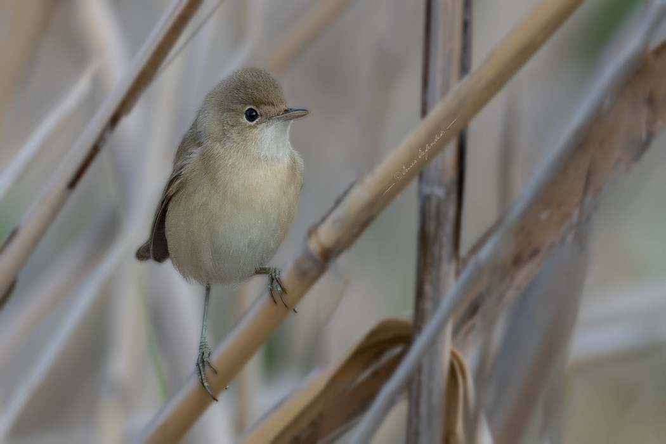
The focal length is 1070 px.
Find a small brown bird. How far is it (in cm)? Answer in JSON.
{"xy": [229, 190], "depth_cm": 30.3}
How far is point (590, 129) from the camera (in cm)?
34.2
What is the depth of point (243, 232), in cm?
29.0
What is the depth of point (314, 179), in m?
0.400
